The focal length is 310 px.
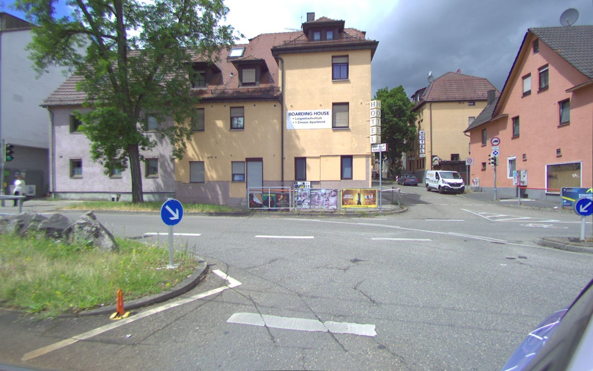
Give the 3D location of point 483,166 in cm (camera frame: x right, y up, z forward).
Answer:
(1697, 130, 2719)

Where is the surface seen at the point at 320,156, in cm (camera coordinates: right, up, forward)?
(155, 136, 1703)

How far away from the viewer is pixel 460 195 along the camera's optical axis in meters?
23.3

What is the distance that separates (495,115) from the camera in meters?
24.4

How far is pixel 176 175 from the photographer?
1798 cm

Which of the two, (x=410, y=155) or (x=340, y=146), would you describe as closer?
(x=340, y=146)

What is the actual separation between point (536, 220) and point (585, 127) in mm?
8846

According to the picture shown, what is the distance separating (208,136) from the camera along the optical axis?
17744mm

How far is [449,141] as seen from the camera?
4016 centimetres

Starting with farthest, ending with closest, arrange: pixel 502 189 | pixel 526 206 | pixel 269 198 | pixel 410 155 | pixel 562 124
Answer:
1. pixel 410 155
2. pixel 502 189
3. pixel 562 124
4. pixel 526 206
5. pixel 269 198

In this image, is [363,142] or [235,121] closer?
[363,142]

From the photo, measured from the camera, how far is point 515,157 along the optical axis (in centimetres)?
2276

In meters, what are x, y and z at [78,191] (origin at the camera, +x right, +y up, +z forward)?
(-13.13, -0.56, 18.83)

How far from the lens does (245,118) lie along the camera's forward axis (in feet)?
57.3

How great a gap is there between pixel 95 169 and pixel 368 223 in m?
16.8

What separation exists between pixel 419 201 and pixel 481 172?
1223 centimetres

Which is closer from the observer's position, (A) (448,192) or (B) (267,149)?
(B) (267,149)

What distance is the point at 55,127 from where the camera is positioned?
18.9m

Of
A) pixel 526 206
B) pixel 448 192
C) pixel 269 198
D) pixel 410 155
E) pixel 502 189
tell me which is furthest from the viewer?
pixel 410 155

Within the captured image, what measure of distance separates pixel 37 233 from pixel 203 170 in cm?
1249

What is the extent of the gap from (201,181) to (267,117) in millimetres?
5325

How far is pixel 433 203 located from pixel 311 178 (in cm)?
753

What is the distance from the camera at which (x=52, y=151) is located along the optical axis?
62.1 feet
